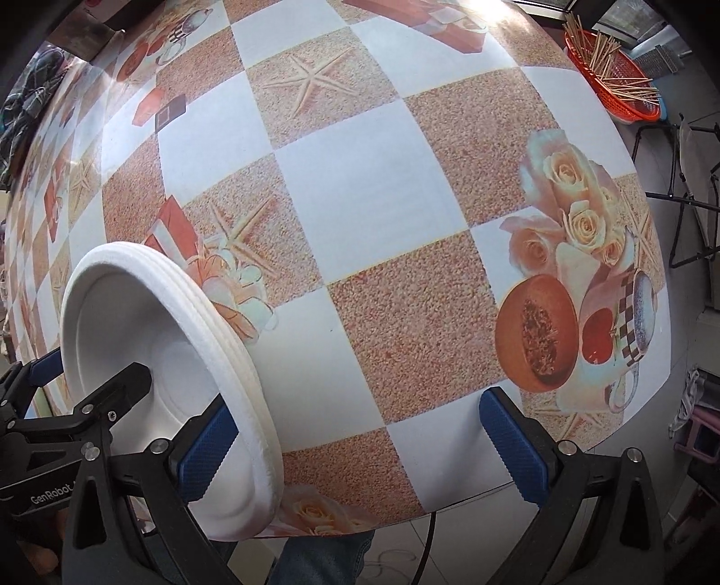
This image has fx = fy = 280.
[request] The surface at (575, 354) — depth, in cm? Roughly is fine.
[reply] 10 centimetres.
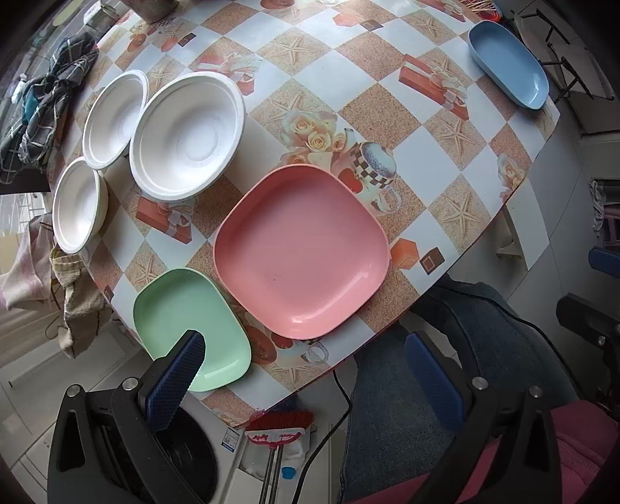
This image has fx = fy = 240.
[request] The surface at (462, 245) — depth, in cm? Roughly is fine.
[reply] 22 centimetres.
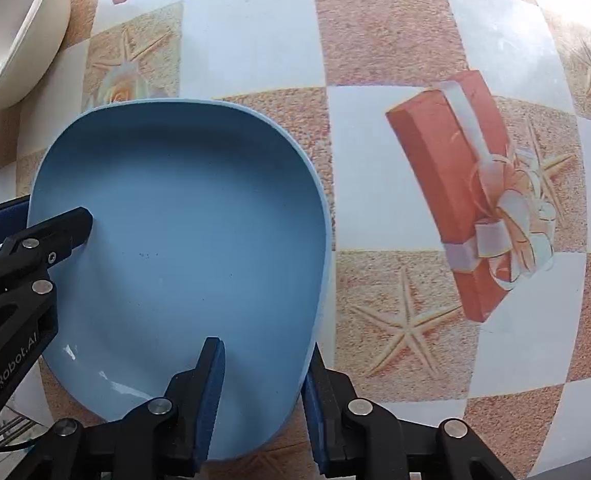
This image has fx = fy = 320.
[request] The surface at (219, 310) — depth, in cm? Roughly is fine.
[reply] 11 centimetres.
